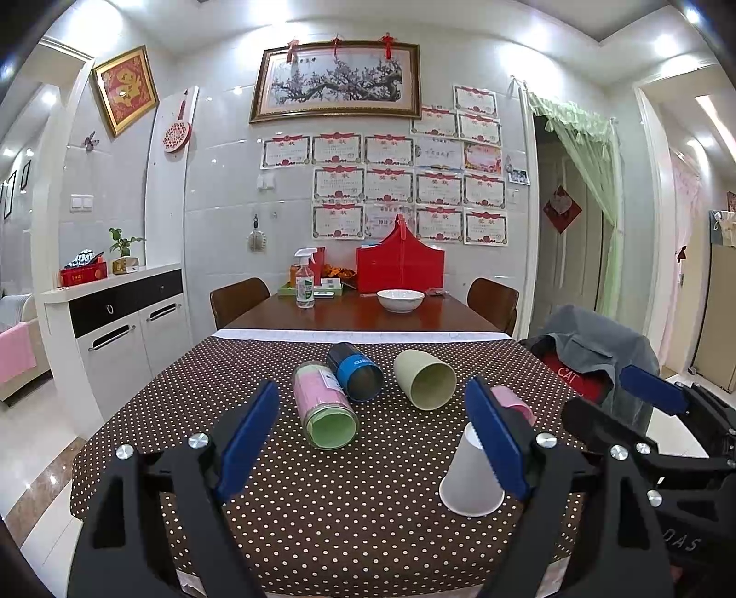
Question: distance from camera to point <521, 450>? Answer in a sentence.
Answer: The camera is 67 millimeters from point <521, 450>.

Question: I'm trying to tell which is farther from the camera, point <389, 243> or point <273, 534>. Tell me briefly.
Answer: Point <389, 243>, by depth.

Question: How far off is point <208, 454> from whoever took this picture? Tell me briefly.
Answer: 65 millimeters, roughly.

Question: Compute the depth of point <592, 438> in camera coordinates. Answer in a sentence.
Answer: The depth is 80 millimeters.

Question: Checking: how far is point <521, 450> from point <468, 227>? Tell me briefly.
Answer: 1557 millimeters

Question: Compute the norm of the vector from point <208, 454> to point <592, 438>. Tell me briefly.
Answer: Estimated: 140 millimeters.

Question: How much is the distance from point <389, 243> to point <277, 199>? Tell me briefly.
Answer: Roughly 670 millimeters in a straight line.

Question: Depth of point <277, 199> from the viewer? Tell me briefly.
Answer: Approximately 1391 millimeters.

